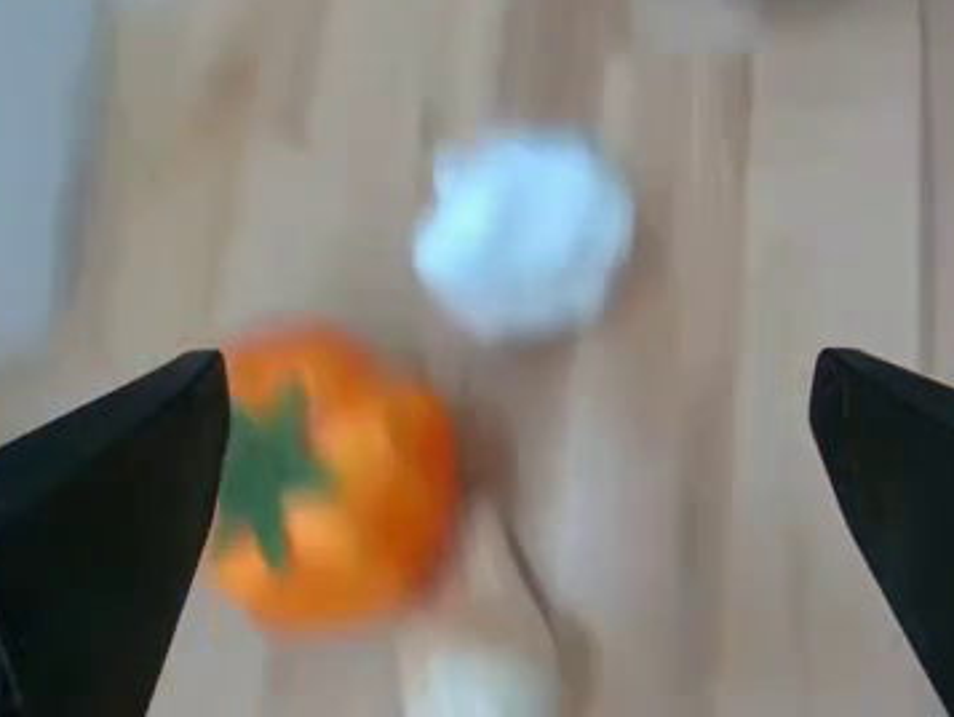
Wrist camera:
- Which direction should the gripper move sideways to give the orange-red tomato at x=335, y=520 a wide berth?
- right
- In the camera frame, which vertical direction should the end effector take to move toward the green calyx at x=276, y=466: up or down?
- down
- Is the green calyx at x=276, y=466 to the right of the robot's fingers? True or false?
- false
